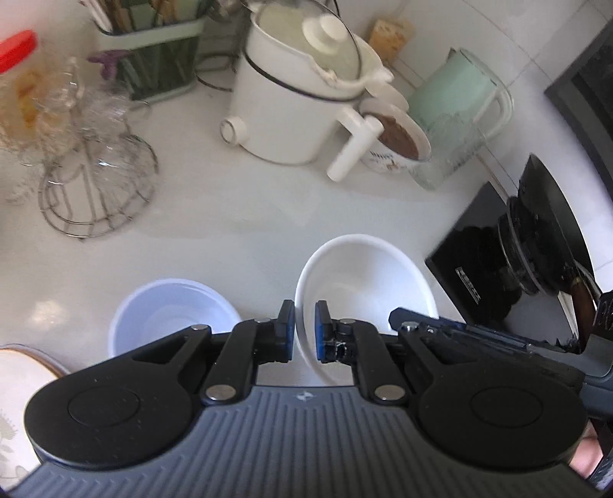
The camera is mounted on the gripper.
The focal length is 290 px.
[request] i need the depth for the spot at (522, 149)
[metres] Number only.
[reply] 0.611
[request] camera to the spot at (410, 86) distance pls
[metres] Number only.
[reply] 0.762
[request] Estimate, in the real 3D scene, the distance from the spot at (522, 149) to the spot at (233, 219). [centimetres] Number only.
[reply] 78.4
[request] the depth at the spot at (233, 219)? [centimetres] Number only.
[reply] 33.3
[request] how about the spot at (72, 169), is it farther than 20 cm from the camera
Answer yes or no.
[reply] Yes
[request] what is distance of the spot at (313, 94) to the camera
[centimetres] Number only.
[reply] 29.0
